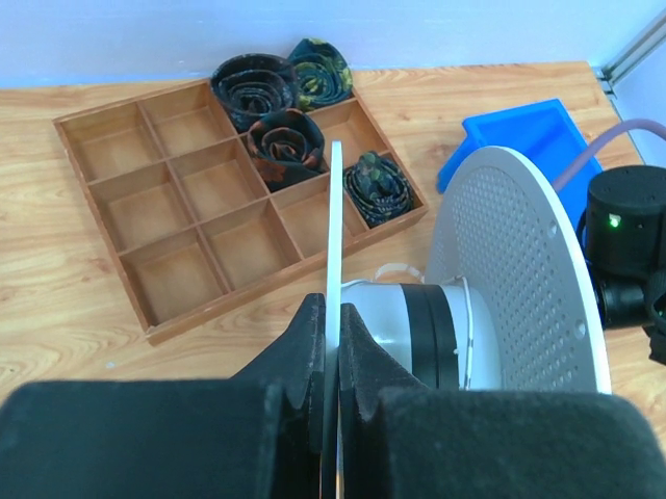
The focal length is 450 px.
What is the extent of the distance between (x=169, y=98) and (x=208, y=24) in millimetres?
99

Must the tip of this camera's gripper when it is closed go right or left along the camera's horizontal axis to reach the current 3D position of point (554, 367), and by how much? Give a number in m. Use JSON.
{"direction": "right", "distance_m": 0.059}

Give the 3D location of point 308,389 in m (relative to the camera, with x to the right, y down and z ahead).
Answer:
(-0.004, 0.024, 0.075)

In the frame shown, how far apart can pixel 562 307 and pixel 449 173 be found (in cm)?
49.1

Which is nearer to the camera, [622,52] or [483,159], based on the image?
[483,159]

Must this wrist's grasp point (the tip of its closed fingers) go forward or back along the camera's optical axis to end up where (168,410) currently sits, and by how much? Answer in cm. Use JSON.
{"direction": "back", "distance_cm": 11.6}

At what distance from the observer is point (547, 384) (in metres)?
0.122

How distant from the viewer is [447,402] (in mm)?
34

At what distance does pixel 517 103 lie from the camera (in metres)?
0.718

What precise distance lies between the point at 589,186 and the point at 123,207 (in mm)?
455

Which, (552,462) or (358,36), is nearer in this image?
(552,462)

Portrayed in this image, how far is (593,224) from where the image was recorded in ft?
1.008

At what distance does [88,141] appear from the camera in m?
0.521

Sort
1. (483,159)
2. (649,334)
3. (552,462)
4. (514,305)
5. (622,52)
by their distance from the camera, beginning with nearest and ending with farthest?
1. (552,462)
2. (514,305)
3. (483,159)
4. (649,334)
5. (622,52)

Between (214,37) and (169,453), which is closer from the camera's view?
(169,453)

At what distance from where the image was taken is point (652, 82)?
77.8cm

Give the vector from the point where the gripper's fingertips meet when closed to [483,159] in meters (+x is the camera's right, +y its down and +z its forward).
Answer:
(0.059, -0.055, 0.028)

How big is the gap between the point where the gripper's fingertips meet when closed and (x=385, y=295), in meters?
0.033

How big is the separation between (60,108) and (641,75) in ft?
3.034

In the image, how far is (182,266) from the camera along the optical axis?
493mm

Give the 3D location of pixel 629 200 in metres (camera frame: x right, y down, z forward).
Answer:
(0.192, -0.032, 0.288)

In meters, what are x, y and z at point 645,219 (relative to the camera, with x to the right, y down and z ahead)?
(0.199, -0.019, 0.282)

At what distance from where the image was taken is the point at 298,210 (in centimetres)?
55.1

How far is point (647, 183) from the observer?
29.8cm

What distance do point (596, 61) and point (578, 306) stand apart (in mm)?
892

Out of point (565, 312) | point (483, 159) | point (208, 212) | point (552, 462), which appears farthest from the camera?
point (208, 212)

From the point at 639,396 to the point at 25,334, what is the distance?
715 millimetres
